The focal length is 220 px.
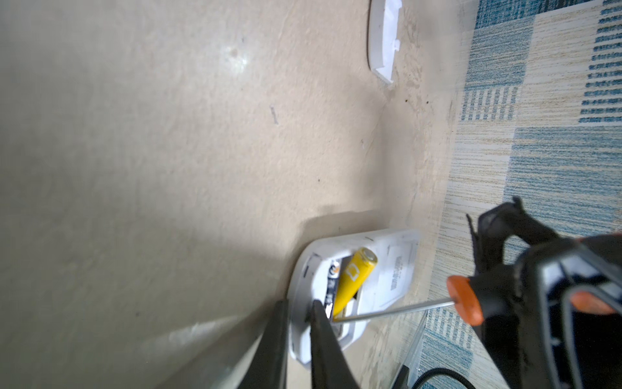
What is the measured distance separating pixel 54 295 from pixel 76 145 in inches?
1.15

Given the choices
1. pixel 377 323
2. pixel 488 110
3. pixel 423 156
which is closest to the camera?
pixel 377 323

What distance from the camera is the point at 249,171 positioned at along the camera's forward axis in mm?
76

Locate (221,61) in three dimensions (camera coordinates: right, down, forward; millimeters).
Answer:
(-22, -34, 64)

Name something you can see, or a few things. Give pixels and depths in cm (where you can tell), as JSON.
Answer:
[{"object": "remote control", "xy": [387, 244], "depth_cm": 13.1}, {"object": "counter", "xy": [168, 135], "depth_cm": 5.6}, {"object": "screwdriver", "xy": [394, 309]}]

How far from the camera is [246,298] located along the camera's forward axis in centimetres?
8.4

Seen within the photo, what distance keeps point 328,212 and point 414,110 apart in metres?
0.163

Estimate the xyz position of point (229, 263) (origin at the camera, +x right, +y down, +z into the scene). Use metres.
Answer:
(-0.024, 0.025, 0.076)

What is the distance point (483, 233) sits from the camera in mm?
104

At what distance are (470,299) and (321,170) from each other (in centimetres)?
8.4

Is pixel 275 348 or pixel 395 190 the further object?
pixel 395 190

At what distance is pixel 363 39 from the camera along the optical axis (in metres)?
0.122

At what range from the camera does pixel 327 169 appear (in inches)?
4.43

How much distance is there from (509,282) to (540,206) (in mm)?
529

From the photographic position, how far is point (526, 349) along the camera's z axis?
0.086 m

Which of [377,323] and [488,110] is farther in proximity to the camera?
[488,110]

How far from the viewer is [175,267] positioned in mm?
62

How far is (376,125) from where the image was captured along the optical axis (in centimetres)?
15.2
